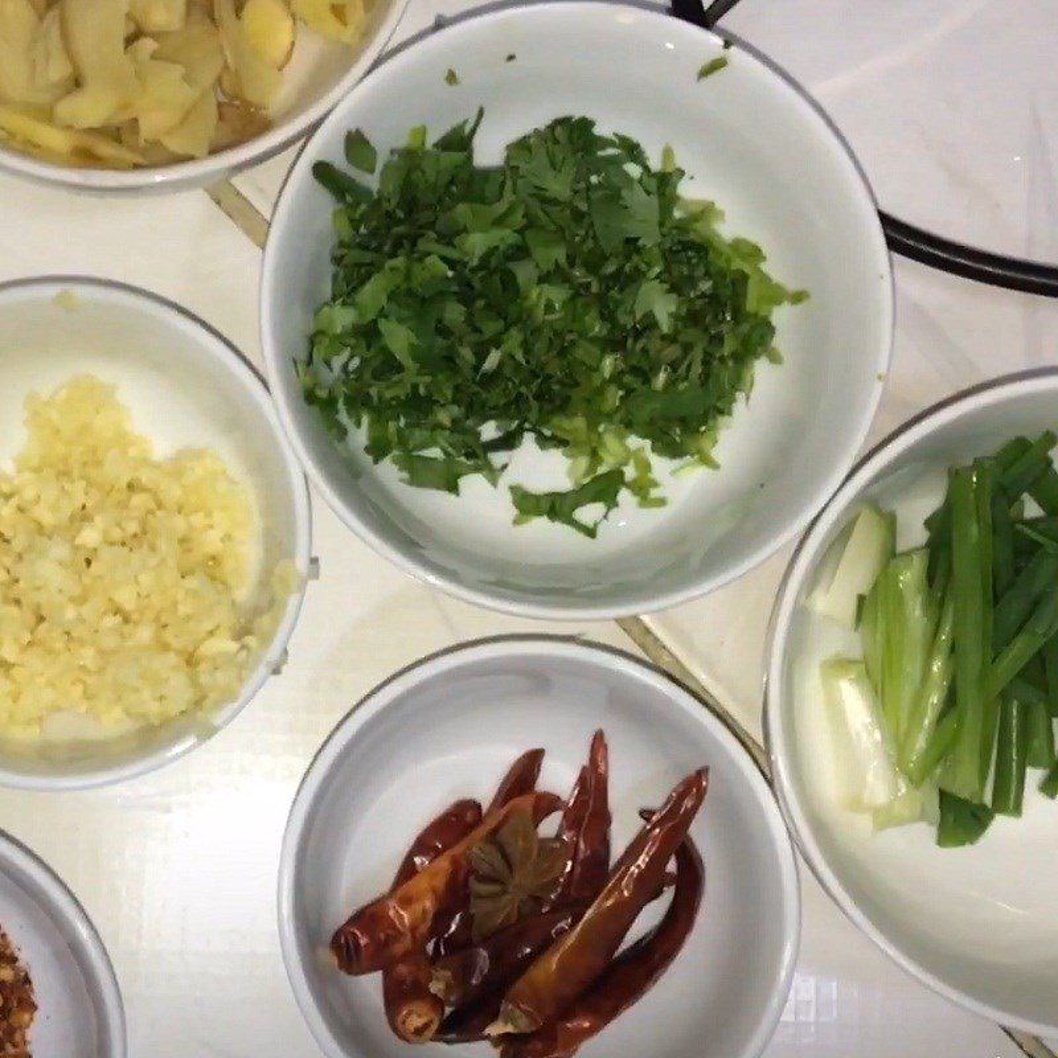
Based on this photo, what's the distance between the green herb leaf at (x=570, y=501) and the white scallion stalk at (x=865, y=749)?
(1) 2 inches
(2) 3 inches
2
How far do you reckon the star anise at (x=512, y=874) is from the spot at pixel (x=110, y=653)?
(1) 2 inches
(2) 7 inches
(3) 14 inches
(4) 4 inches
4
How far does the camera sit from the dried red chili pepper at (x=603, y=918)?
(1) 6 inches
(2) 29 inches
(3) 13 inches
3
Estimate the distance between the camera and the green herb leaf at (x=570, y=501).
(1) 7 inches
(2) 13 inches
(3) 25 inches
(4) 46 inches
2
Find out if the star anise at (x=512, y=874) is farther than 30 inches from the camera
(1) No
(2) Yes
1
Give the depth of the white scallion stalk at (x=865, y=749) relative to the camera.
(1) 6 inches
(2) 14 inches
2
How far apart, point to point, are the spot at pixel (x=489, y=259) and the dried red chili pepper at (x=603, y=918)?
(1) 3 inches
(2) 5 inches
2
If I'm looking through this camera, how far away is the spot at pixel (x=467, y=422)?
(1) 26 inches
(2) 13 inches
2
